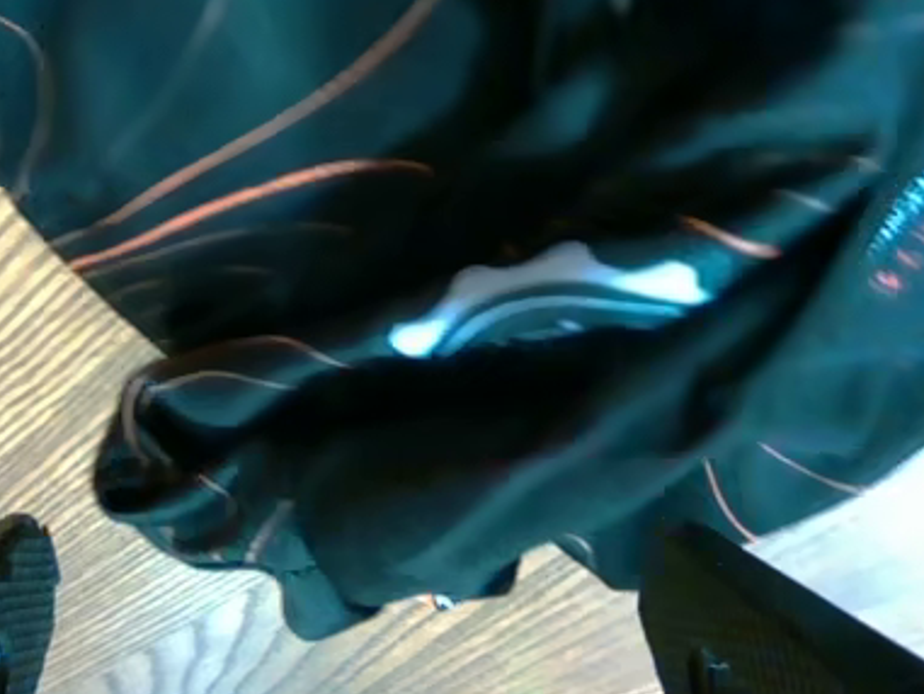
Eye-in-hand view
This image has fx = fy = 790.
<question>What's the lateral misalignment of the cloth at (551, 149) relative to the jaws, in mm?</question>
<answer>right 36 mm</answer>
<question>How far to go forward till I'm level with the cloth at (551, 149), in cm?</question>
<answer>about 6.6 cm</answer>
